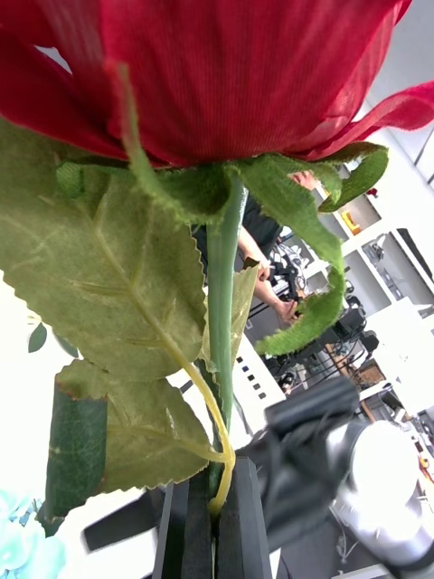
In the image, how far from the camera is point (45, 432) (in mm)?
414

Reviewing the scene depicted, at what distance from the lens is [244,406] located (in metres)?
0.833

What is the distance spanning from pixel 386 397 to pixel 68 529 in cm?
294.0

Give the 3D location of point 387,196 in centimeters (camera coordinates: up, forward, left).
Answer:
(132.8, 503.0, -245.8)

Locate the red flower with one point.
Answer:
(227, 73)

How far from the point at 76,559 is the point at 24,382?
7.87 inches

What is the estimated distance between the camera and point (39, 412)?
422 mm

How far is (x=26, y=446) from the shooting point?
38.8 centimetres

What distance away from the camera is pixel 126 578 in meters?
0.398

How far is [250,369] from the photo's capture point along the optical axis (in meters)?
0.825

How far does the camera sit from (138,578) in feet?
1.344

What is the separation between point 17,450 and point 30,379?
8.7cm

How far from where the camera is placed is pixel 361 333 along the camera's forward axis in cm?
104.5

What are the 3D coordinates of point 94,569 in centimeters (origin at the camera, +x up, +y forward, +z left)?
(-30.0, 37.5, 12.9)
